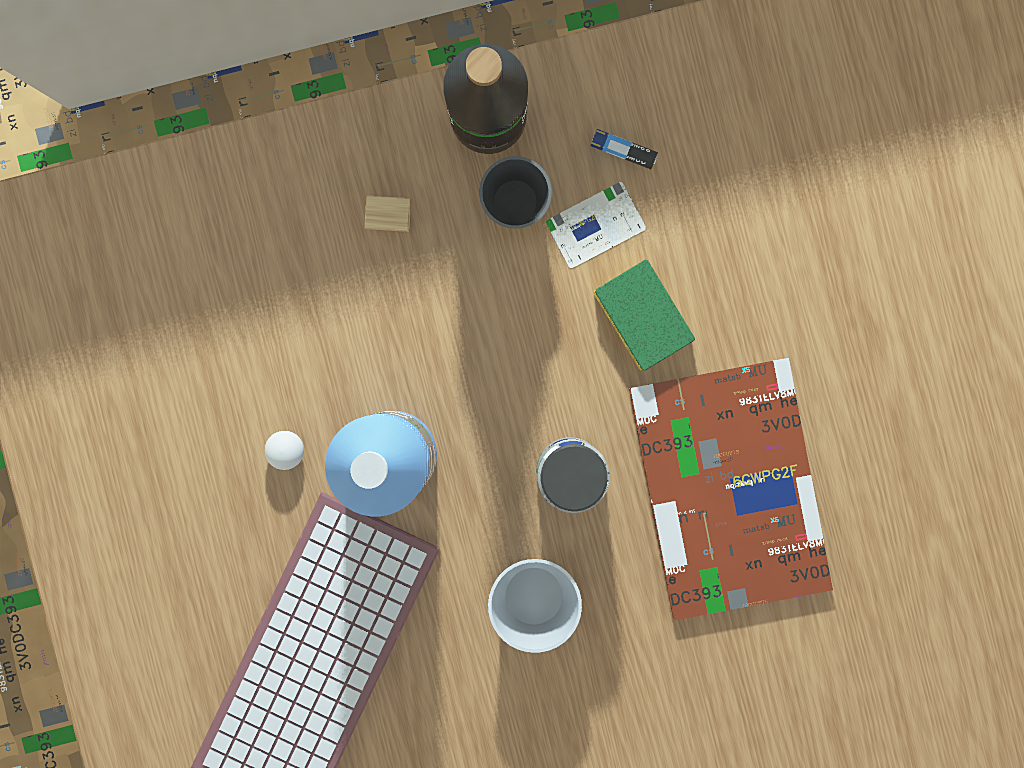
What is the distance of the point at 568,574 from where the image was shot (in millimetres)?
1768

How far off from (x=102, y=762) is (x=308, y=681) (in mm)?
224

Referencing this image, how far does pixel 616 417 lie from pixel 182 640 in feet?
1.592

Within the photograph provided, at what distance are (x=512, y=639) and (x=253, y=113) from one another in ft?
3.786

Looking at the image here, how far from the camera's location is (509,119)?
1660 mm

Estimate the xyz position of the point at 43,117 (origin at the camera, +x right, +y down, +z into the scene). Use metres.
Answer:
(-0.672, -0.382, 2.670)

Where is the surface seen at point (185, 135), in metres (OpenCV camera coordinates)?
(-0.324, -0.247, 1.849)

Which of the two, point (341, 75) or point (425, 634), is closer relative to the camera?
point (425, 634)

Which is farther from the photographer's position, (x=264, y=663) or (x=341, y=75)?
(x=341, y=75)

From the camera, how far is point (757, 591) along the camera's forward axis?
183.7cm

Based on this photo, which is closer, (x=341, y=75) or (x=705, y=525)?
(x=705, y=525)

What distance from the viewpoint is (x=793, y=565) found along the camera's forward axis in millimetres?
1837

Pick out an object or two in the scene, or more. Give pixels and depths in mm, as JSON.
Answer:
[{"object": "jar", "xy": [572, 475], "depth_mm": 1724}, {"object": "block", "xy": [387, 213], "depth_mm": 1832}]

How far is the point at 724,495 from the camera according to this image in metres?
1.837

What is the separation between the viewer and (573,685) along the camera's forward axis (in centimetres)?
185.1

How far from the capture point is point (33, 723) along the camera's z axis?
8.769 ft

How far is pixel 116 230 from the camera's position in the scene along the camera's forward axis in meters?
1.849

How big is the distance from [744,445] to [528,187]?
333 mm
